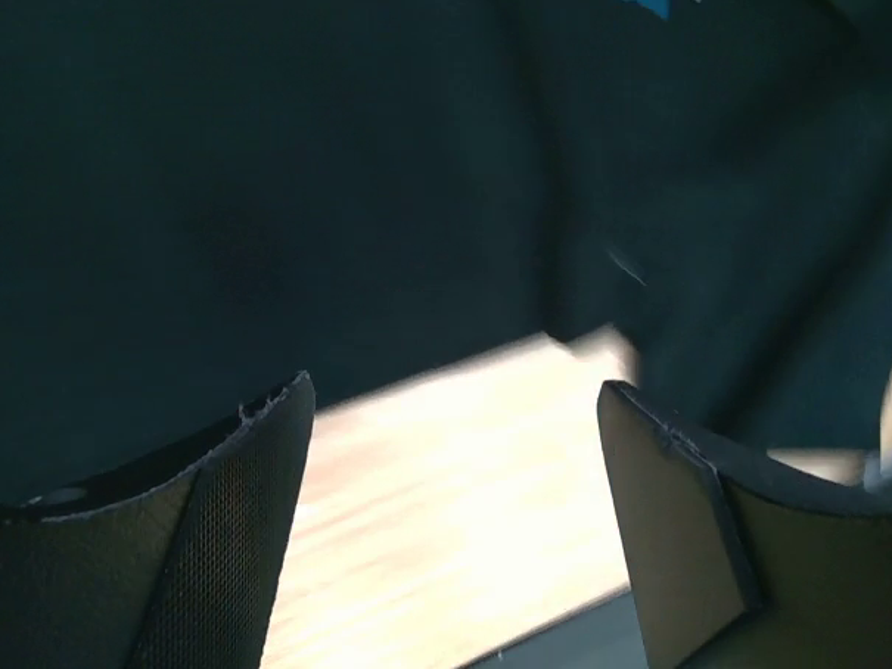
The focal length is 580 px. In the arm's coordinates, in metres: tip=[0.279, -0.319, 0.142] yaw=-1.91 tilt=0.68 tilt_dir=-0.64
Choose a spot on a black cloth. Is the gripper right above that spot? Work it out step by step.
Black cloth: at (398, 164)
Spot straight below the gripper: (397, 296)
Offset right in the picture ≈ 0.001 m
Offset up in the picture ≈ 0.060 m
Picture right, in the arm's axes = (cos(yaw), sin(yaw)) = (cos(-1.91), sin(-1.91)) = (-0.333, -0.943)
Picture up, in the arm's axes = (-sin(yaw), cos(yaw)) = (0.943, -0.333)
Move = offset right × picture right + offset up × picture up = 0.001 × (-0.333, -0.943) + 0.060 × (0.943, -0.333) = (0.056, -0.021) m
Target = tip + move = (0.279, -0.319) + (0.056, -0.021) = (0.335, -0.340) m
Distance to move = √(0.056² + (-0.021)²) = 0.060 m
Lined up (within 0.02 m)? 0.060 ≥ 0.02, so no
